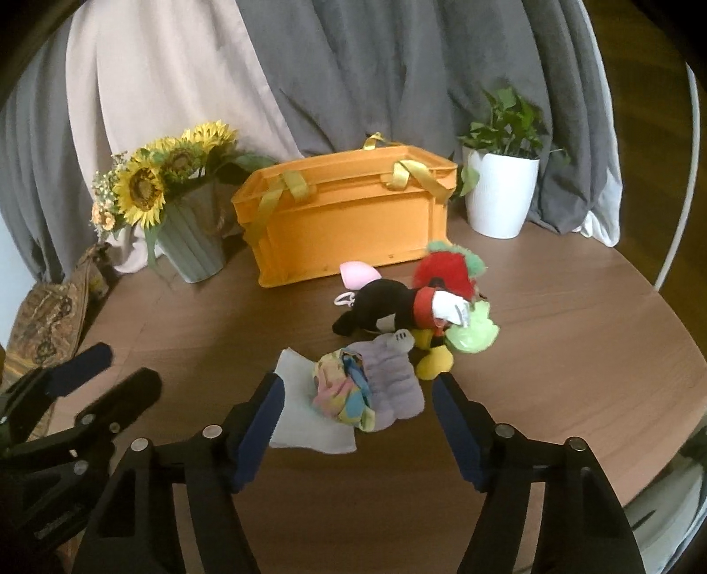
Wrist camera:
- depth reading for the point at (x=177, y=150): 0.269 m
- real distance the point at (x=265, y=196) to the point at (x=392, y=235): 0.179 m
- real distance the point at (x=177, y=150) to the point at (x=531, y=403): 0.522 m
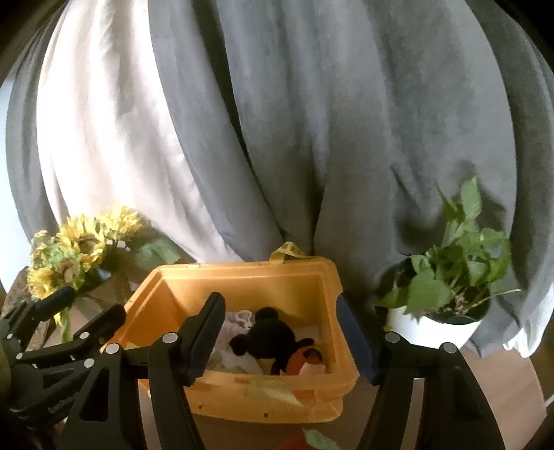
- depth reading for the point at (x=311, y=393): 0.137 m
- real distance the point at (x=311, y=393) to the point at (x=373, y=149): 0.249 m
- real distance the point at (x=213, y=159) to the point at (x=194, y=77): 0.121 m
